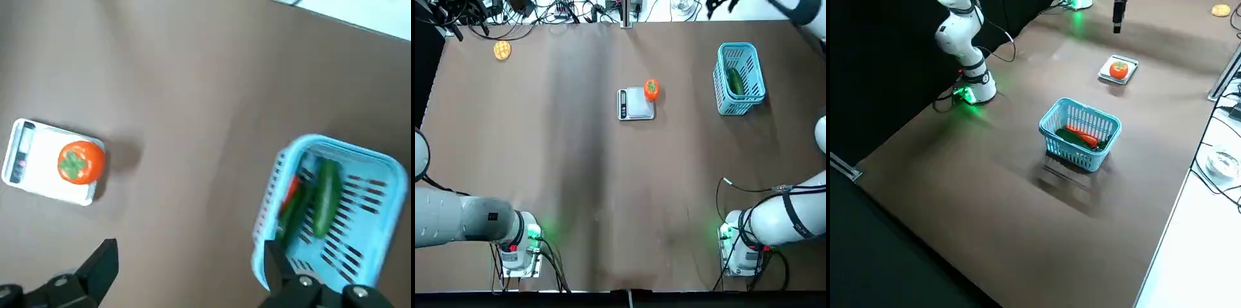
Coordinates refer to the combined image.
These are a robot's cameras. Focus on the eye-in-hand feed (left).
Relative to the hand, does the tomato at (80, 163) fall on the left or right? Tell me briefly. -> From what I can see, left.
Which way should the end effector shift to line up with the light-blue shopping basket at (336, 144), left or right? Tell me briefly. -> The light-blue shopping basket at (336, 144)? right.
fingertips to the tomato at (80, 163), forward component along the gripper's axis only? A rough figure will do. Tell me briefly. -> 30 centimeters more.
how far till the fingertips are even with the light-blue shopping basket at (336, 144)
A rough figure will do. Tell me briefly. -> About 26 centimeters, forward only.
